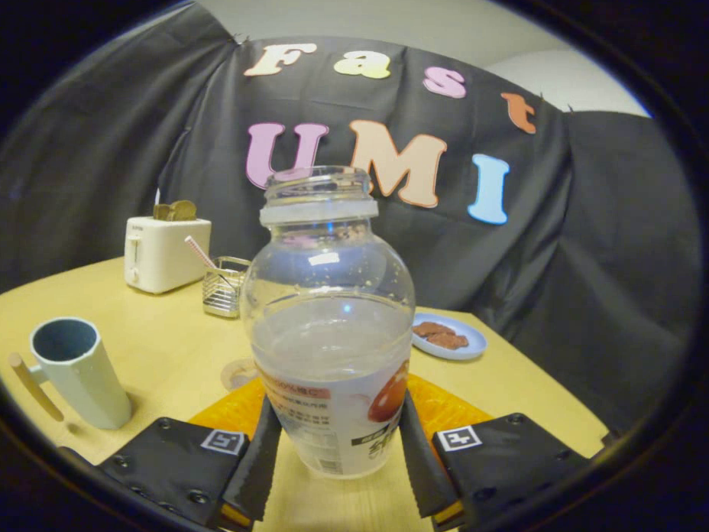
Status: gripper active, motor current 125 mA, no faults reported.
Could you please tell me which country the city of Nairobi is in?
Kenya
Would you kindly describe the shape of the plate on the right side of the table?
The plate is round, though it looks oval from this angle.
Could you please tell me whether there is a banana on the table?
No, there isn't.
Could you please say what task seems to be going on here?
The gripper seems to be grasping or holding a clear plastic bottle.
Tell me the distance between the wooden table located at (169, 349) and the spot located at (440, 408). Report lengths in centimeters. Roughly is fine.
33 cm
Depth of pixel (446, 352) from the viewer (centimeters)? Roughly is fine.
39 cm
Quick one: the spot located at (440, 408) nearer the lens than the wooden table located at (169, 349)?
yes
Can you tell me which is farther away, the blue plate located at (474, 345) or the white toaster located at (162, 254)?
the blue plate
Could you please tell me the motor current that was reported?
125 mA
